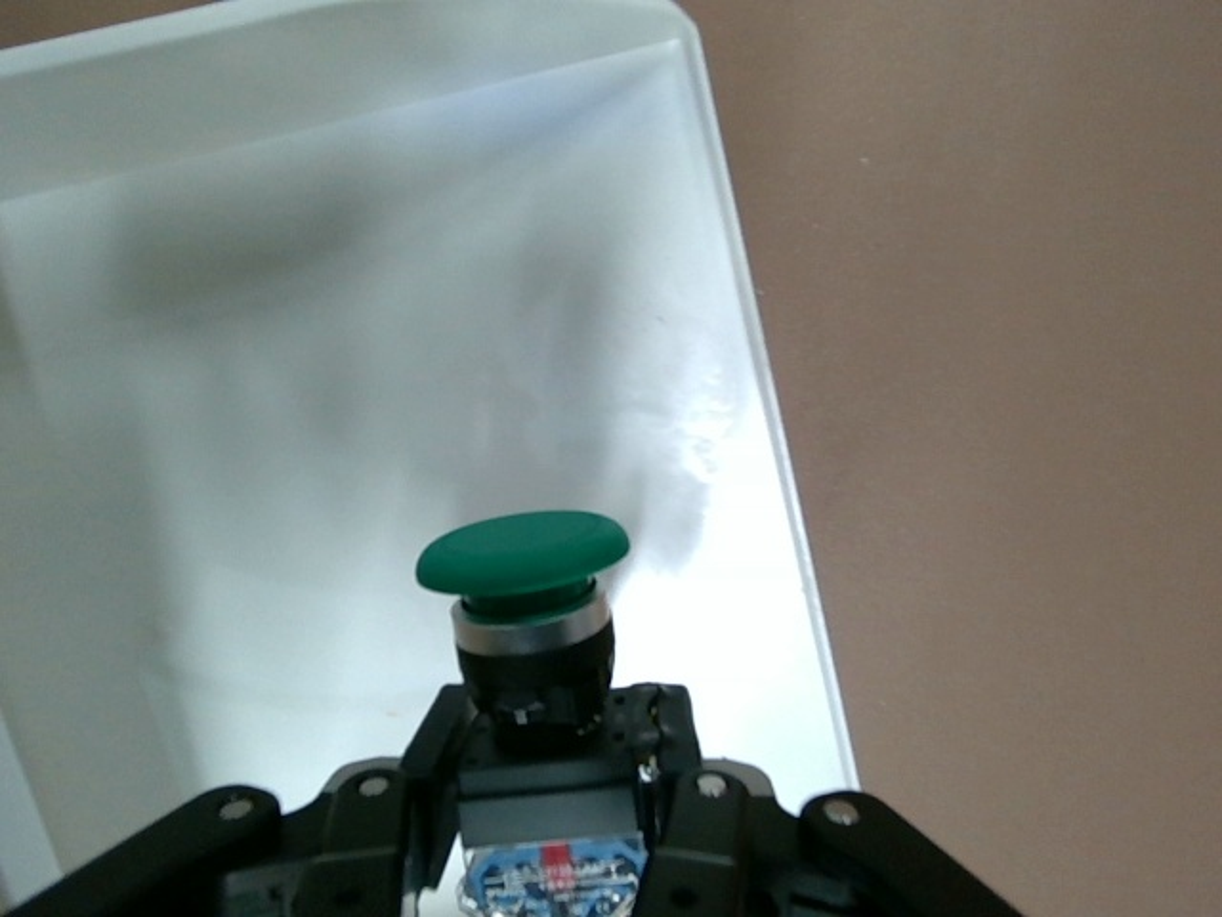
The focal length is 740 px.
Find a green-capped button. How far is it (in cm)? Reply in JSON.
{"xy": [520, 564], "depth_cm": 13.1}
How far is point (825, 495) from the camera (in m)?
0.292
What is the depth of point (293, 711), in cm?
22.9
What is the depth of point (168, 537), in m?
0.222
